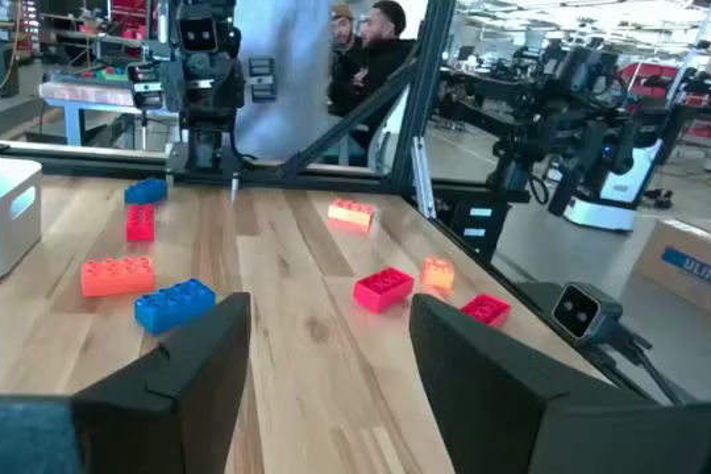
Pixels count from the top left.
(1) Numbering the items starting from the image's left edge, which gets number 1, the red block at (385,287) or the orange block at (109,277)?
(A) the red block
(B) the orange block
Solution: B
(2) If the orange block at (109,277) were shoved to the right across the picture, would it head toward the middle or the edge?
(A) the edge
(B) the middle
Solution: B
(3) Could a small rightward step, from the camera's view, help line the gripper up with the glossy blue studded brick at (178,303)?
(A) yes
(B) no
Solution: B
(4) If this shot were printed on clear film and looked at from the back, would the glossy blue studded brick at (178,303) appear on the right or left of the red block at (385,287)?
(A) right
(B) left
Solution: A
